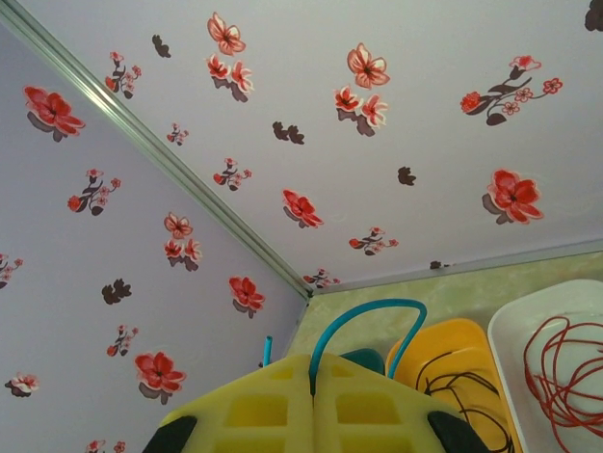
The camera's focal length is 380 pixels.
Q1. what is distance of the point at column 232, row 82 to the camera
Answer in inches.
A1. around 26.5 in

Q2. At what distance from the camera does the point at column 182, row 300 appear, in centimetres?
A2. around 84.8 cm

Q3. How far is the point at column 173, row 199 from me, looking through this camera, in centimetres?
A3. around 88.7 cm

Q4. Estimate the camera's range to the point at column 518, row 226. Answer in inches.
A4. around 25.3 in

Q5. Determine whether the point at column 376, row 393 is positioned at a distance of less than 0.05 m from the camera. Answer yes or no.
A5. no

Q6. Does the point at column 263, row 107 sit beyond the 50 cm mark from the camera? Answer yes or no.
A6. yes

